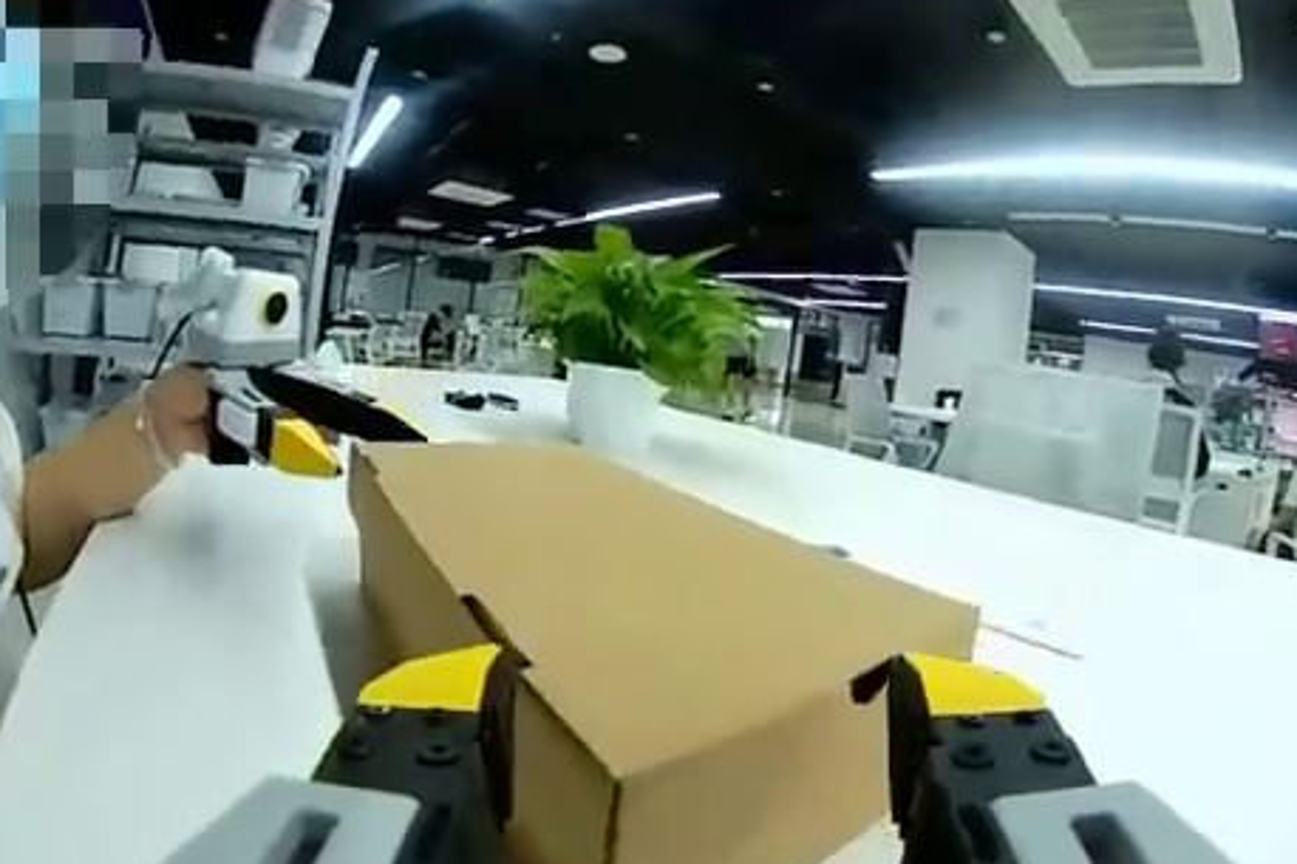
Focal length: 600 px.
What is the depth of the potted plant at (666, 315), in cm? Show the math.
Actual span ~ 27.3 cm
Edge pixels: (563, 359), (732, 288)
Span in the image = sqrt((732 - 563)**2 + (359 - 288)**2) = 183 px
Depth = focal length * actual span / span in the image = 600 * 27.3 / 183 = 89.5 cm
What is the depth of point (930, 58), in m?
2.523
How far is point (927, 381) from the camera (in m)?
5.018
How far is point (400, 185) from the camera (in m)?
5.361
